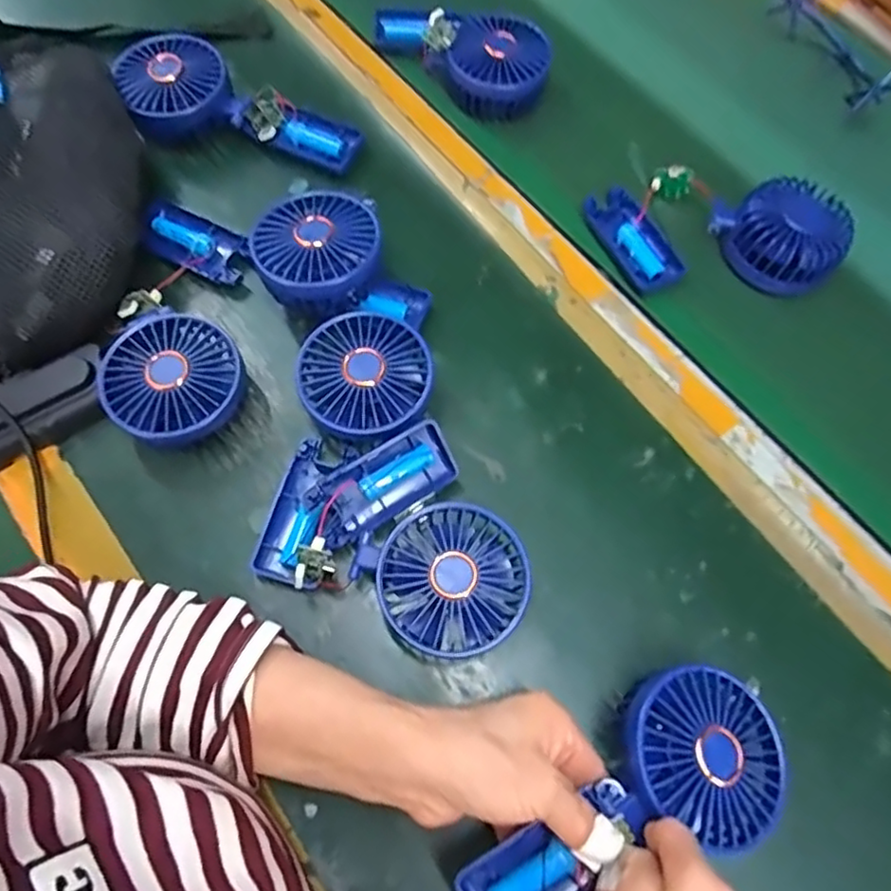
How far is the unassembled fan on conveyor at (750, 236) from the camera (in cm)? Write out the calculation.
Endpoints: (588, 227), (855, 230)
Real span ≈ 20.6 cm
Span in pixels = sqrt((855 - 588)^2 + (230 - 227)^2) = 267 px
Focal length ≈ 640 px
Depth = focal length * real span / span in pixels = 640 * 20.6 / 267 = 49.4 cm
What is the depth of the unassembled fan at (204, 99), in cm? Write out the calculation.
Endpoints: (126, 47), (340, 174)
Real span ≈ 20.1 cm
Span in pixels = sqrt((340 - 126)^2 + (174 - 47)^2) = 249 px
Depth = focal length * real span / span in pixels = 640 * 20.1 / 249 = 51.7 cm
